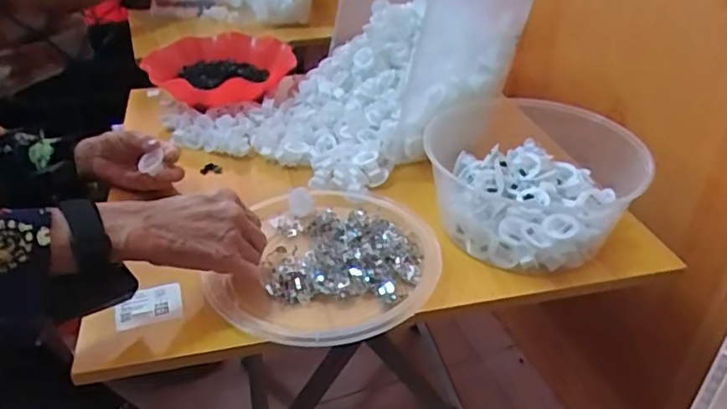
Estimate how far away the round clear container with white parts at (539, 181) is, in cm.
66.5
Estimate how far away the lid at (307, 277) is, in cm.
59.7
